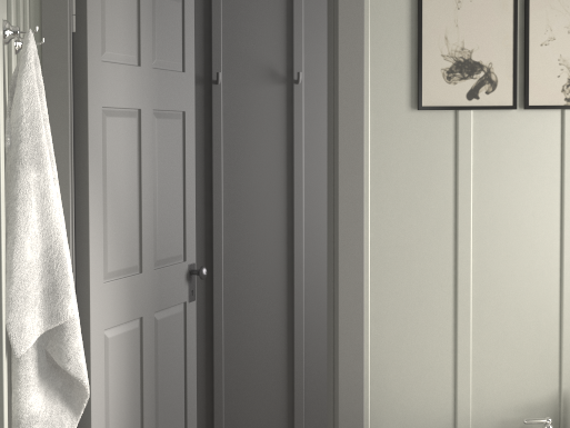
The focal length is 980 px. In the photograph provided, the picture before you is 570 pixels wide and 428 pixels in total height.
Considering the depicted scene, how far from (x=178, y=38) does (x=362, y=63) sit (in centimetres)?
84

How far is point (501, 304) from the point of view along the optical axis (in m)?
3.28

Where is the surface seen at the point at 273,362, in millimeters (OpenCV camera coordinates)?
(-56, 671, 4509)

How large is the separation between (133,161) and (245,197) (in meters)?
1.15

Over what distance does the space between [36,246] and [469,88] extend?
64.5 inches

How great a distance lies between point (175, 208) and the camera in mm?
3651

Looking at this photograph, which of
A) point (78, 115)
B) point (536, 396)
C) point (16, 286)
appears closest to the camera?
point (16, 286)

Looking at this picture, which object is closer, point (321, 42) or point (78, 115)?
point (78, 115)

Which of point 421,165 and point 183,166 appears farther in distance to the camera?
point 183,166

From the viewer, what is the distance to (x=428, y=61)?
3166 mm

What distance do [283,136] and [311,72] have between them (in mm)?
309

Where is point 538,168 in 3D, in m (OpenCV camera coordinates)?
(0.79, -0.15, 3.27)

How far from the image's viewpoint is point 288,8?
14.4ft

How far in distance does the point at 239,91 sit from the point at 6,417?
2587 mm

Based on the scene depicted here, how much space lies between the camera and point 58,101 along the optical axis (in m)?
2.95

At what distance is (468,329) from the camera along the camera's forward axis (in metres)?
3.26

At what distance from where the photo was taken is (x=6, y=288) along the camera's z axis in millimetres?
2029

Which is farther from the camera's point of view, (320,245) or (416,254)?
(320,245)

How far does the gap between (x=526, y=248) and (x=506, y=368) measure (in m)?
0.39

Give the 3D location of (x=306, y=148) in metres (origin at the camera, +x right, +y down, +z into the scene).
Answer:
(0.09, -0.29, 4.47)

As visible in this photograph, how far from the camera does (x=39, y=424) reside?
2.18 metres

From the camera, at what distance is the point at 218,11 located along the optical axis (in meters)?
4.33

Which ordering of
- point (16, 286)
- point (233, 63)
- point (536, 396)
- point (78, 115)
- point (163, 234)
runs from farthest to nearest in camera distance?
point (233, 63)
point (163, 234)
point (536, 396)
point (78, 115)
point (16, 286)
